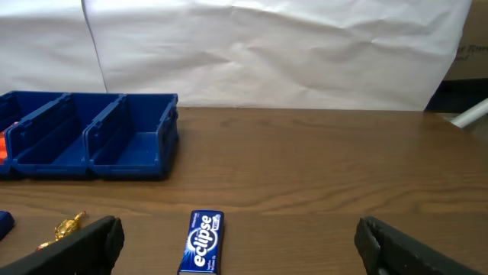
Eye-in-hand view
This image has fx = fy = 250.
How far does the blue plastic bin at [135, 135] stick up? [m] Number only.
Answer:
0.082
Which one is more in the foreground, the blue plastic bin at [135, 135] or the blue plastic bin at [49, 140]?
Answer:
blue plastic bin at [49, 140]
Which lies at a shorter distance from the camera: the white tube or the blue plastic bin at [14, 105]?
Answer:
blue plastic bin
